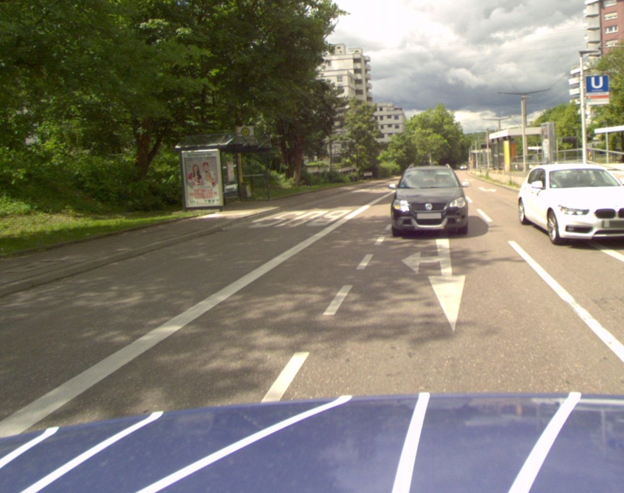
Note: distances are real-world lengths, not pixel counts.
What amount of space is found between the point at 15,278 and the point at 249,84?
14.4 metres

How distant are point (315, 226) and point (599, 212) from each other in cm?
793

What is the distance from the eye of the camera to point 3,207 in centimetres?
1650

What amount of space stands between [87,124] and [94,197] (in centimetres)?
286

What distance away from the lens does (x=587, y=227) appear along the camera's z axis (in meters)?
6.41

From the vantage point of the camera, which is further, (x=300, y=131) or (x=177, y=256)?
(x=300, y=131)

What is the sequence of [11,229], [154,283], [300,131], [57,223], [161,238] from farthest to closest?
[300,131]
[57,223]
[11,229]
[161,238]
[154,283]

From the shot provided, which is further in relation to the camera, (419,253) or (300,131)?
(300,131)

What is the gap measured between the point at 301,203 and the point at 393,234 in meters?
10.8

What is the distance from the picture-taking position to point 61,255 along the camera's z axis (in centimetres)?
1054

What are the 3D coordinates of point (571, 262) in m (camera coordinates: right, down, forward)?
(4.09, 0.32, 6.42)

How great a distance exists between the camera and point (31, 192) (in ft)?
58.9

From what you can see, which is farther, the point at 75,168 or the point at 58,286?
the point at 75,168

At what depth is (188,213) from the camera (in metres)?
17.7

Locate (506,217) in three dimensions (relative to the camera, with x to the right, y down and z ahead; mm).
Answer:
(5568, -725, 11912)

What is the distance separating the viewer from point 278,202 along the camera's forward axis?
69.2ft

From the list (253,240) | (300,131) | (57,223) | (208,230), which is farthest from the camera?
(300,131)

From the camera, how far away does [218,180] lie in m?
16.9

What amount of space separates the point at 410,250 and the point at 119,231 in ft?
27.1

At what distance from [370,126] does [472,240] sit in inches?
1729

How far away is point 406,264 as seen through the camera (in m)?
7.38

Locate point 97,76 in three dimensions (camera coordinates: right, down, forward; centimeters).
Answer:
(-401, -336, 956)

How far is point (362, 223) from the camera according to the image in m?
13.1
